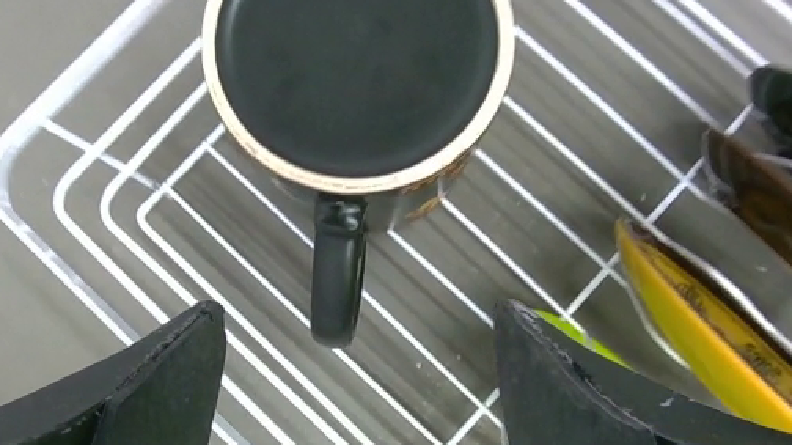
Left or right: where is the dish rack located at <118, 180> relative to the jaws?
a: right
b: left
Answer:
b: left
How far is it, along the gripper's heading, from the fingertips to the dish rack?
a: 25 cm
b: 41 cm
c: 15 cm
d: 9 cm
Answer:
c: 15 cm
If the jaws kept going straight ahead, would they pass within 3 cm of the mug located at <360, 27>?
a: No
b: Yes
Answer:
b: Yes
What's the forward offset of the mug located at <360, 27> from the fingertips along the tool axis?
a: 6 cm
b: 18 cm
c: 10 cm
d: 34 cm
Answer:
c: 10 cm
